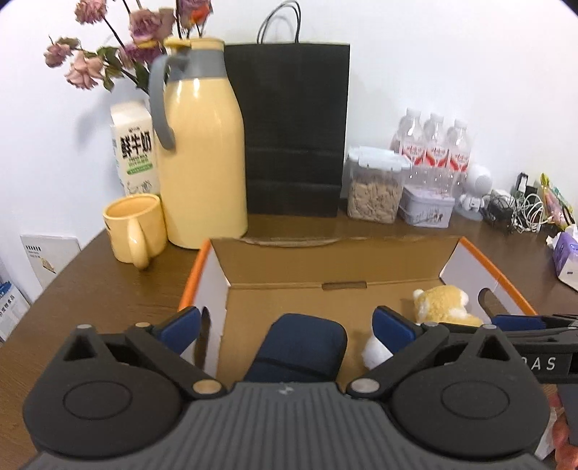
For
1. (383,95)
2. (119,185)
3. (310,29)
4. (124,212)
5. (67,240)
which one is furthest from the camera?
(67,240)

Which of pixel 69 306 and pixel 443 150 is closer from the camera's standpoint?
pixel 69 306

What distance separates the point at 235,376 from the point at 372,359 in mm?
120

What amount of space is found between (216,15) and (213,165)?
15.23 inches

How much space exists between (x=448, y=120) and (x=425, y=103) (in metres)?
0.073

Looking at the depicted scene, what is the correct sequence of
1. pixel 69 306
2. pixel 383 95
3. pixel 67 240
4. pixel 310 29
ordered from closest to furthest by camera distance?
pixel 69 306
pixel 310 29
pixel 383 95
pixel 67 240

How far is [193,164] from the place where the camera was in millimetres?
338

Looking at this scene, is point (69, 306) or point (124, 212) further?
point (124, 212)

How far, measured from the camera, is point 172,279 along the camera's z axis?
337 mm

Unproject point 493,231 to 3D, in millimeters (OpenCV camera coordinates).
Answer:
(485, -24, 499)

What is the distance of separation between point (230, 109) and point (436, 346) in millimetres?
370

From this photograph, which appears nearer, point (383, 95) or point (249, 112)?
point (249, 112)

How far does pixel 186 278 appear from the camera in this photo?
340mm

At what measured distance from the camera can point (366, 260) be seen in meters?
0.319

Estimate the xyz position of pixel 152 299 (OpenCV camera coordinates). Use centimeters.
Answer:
(-16.6, 7.1, 29.8)

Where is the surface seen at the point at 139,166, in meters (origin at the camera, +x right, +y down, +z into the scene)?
(-0.267, -0.136, 0.424)

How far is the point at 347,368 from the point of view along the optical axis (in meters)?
0.228

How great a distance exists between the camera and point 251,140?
0.463 m

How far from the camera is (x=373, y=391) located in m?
0.058

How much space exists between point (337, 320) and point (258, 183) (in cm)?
30.5

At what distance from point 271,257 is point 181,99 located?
237 mm

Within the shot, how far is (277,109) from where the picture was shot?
0.433 meters

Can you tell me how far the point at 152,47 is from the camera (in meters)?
0.297
